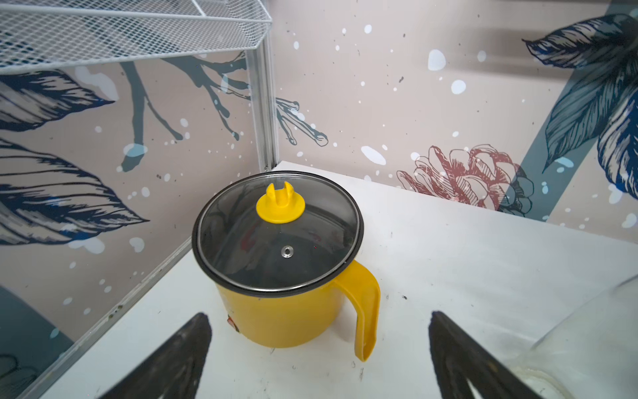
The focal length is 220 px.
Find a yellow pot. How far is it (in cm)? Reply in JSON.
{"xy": [275, 245], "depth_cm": 19.9}
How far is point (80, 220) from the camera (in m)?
0.27
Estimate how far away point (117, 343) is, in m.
0.25
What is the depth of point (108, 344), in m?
0.25
